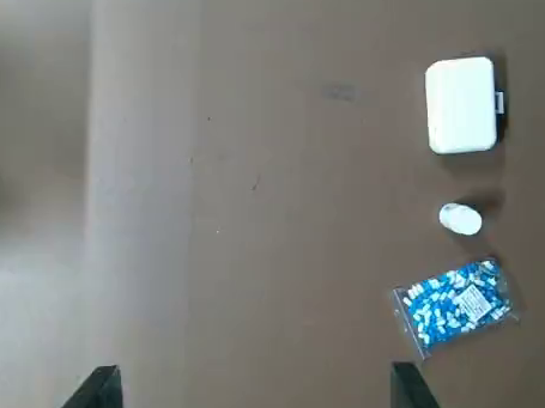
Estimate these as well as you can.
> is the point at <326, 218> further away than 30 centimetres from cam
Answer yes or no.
yes
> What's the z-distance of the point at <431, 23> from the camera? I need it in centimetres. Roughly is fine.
55 centimetres
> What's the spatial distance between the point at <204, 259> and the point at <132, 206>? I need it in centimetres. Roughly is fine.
11 centimetres
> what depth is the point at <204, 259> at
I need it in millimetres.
591 millimetres
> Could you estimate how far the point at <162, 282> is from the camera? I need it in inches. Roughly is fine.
23 inches
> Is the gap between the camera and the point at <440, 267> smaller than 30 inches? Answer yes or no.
yes
